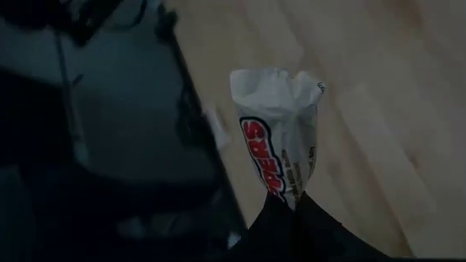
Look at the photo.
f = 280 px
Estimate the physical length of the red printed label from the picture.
1.1 inches
